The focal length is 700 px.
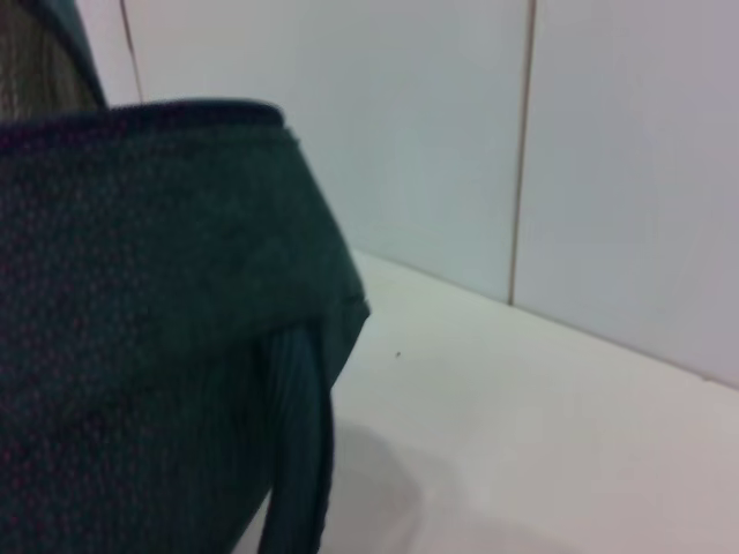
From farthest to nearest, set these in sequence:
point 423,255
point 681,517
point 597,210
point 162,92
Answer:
point 162,92 → point 423,255 → point 597,210 → point 681,517

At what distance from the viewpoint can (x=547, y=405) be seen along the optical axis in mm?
329

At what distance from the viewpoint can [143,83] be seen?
21.18 inches

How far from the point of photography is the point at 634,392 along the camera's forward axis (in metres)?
0.34

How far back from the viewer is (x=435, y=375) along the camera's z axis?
1.154 ft

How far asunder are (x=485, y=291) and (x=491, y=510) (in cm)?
16.3

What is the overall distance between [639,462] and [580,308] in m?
0.10

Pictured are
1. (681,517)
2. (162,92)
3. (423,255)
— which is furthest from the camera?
(162,92)

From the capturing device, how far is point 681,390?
33.6cm

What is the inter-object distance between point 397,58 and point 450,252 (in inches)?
4.49

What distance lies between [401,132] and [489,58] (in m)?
0.07

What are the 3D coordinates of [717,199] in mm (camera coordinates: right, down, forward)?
(146, -34, 303)

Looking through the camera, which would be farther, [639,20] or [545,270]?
[545,270]

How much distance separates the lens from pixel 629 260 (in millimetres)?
342

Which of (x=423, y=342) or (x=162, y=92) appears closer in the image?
(x=423, y=342)

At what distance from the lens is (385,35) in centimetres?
37.6

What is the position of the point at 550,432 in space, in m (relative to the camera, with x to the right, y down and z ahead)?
(0.077, 0.068, 0.313)

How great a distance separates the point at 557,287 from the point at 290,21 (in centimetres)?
21.9

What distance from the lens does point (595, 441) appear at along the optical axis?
307mm

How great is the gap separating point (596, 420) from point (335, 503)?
12.6 centimetres

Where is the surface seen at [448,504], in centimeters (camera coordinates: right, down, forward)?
(2.8, 8.9, 27.6)

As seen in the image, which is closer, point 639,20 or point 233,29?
point 639,20

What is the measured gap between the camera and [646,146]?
0.31m
